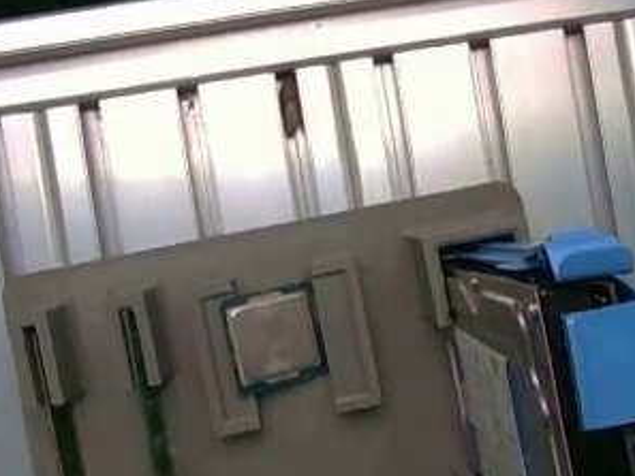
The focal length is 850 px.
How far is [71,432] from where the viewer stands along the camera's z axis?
334mm

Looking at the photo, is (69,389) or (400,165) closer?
(69,389)

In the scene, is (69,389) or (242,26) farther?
(242,26)

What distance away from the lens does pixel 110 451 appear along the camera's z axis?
337 mm

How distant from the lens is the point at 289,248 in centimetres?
33.6

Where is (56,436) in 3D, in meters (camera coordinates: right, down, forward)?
(-0.097, 0.074, 0.323)

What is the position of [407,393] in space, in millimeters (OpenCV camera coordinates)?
(36, 62, 334)

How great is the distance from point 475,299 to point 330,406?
10.0 centimetres

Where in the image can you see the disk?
(503, 423)

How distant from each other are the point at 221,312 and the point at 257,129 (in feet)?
0.250

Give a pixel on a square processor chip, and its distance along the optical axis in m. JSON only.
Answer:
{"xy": [274, 334], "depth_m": 0.327}

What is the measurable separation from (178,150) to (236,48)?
48mm

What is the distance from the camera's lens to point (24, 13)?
1.192 metres

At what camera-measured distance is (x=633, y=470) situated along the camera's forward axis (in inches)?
7.37

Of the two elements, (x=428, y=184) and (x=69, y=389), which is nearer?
(x=69, y=389)

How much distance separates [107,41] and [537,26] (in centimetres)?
17.6

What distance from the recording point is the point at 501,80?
1.127 feet

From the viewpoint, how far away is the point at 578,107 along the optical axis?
0.345 m

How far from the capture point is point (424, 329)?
1.099ft

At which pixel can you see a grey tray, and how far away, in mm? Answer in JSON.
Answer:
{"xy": [118, 361], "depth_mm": 336}
